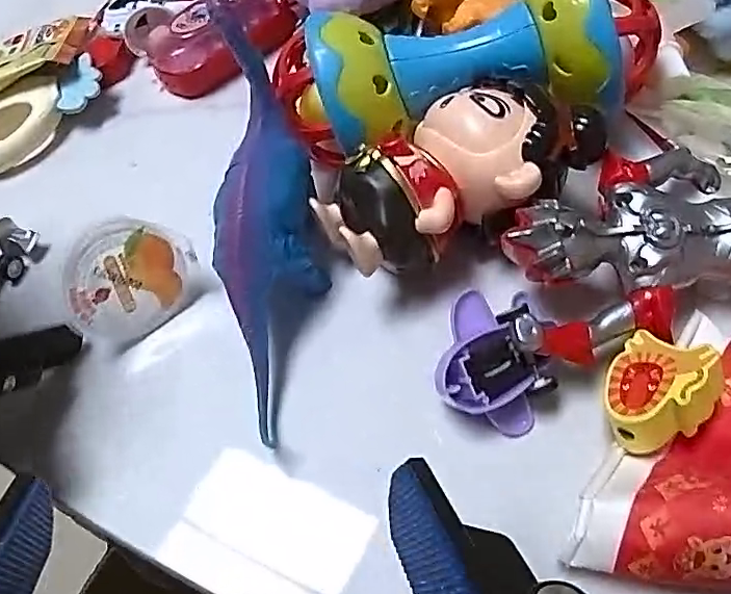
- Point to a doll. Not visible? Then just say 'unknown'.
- x=445, y=160
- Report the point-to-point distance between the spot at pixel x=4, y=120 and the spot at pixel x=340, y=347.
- 22.0 cm
